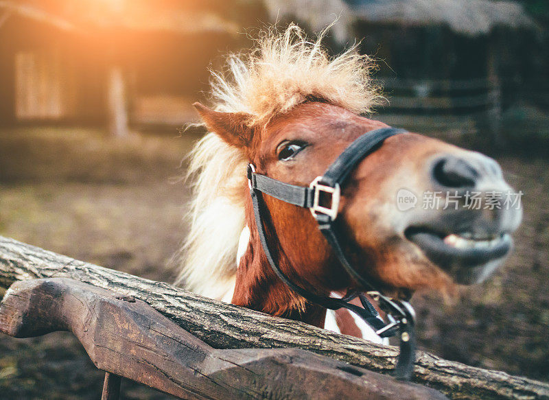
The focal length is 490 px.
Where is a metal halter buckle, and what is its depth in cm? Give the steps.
Pixel: (317, 198)
Edges: (318, 176), (332, 219)
Size in pixels = sqrt((332 - 318)^2 + (219 - 176)^2) = 45 px
Real size ≈ 6.0 cm
Depth = focal length * real size / size in pixels = 490 * 6.0 / 45 = 65.3 cm
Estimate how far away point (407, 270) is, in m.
0.583
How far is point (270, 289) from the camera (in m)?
0.825
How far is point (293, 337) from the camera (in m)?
0.721
